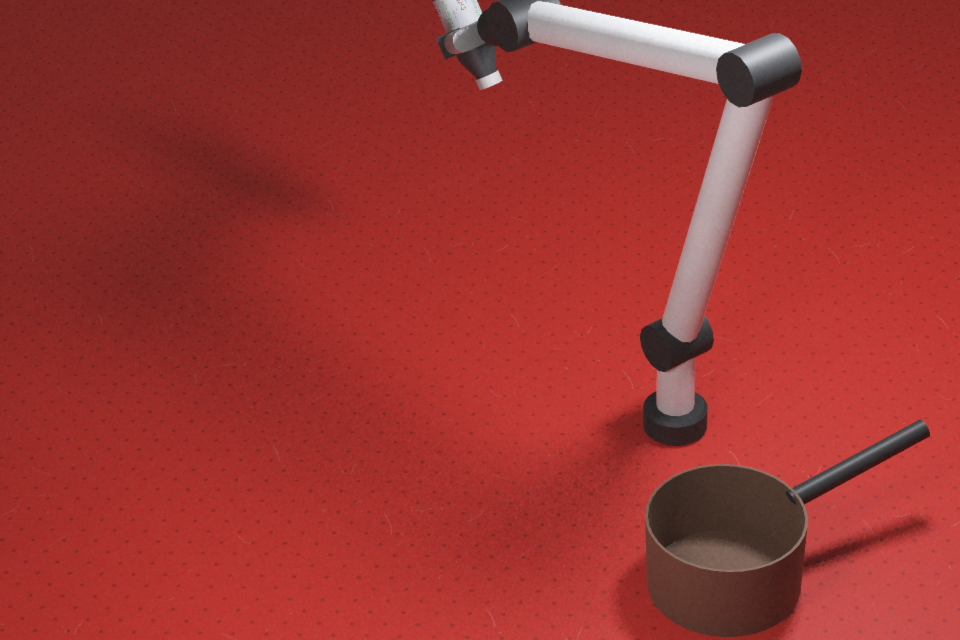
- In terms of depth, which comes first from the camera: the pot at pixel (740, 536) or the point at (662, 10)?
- the pot at pixel (740, 536)
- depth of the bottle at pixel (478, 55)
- 8 ft
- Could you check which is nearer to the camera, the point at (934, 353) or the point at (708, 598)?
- the point at (708, 598)
